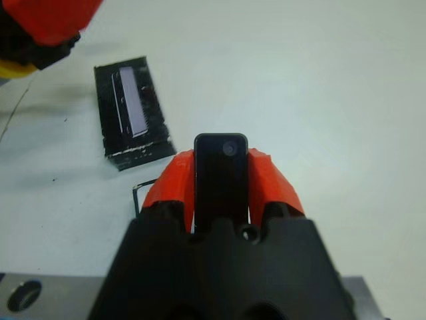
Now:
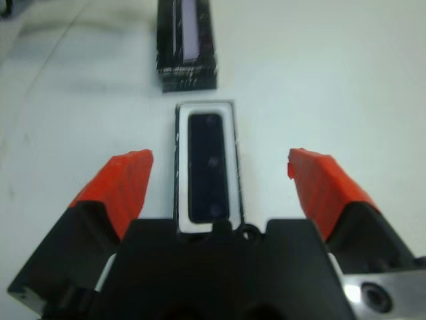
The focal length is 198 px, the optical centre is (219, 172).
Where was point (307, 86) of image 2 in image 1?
[262, 130]
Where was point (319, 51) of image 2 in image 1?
[265, 92]
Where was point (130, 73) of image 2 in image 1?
[80, 157]
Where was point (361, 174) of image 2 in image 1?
[333, 209]
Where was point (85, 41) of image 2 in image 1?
[28, 132]
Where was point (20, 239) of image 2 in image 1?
out of view
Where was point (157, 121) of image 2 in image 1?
[118, 204]
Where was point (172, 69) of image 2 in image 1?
[122, 151]
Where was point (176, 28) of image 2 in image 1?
[119, 105]
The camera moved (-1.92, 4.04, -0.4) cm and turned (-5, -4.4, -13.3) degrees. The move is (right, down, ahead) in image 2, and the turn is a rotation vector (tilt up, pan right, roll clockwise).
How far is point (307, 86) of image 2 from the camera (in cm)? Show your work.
Match in image 1: (262, 130)
Lens distortion: small
Without the rotation = (262, 130) rotated by (5, 4.4, 13.3) degrees = (290, 124)
Disparity in y = 124 - 86 = 38 px
Pixels from centre = 124 - 172 = -48 px
Depth = (focal length · move down - pixels from centre · move ahead) / disparity = (198 · 4.04 - (-48) · (-0.4)) / 38 = (799.92 - 19.2) / 38 = 780.72 / 38 = 20.5 cm
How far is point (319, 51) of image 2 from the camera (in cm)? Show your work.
Match in image 1: (265, 92)
Lens distortion: small
Without the rotation = (265, 92) rotated by (5, 4.4, 13.3) degrees = (304, 85)
Disparity in y = 85 - 51 = 34 px
Pixels from centre = 85 - 172 = -87 px
Depth = (focal length · move down - pixels from centre · move ahead) / disparity = (198 · 4.04 - (-87) · (-0.4)) / 34 = (799.92 - 34.8) / 34 = 765.12 / 34 = 22.5 cm
